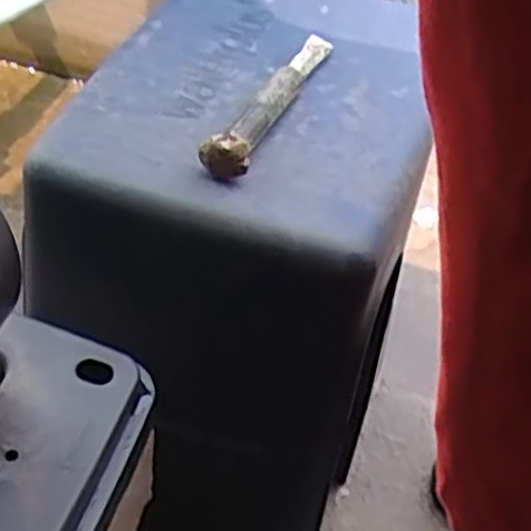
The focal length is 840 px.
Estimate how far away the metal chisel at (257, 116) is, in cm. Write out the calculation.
Opposite edges: (333, 48), (209, 173)
Actual span: about 9.5 cm
Apparent span = sqrt((333 - 209)^2 + (173 - 48)^2) = 176 px
Distance from the camera = focal length * actual span / apparent span = 840 * 9.5 / 176 = 45.3 cm
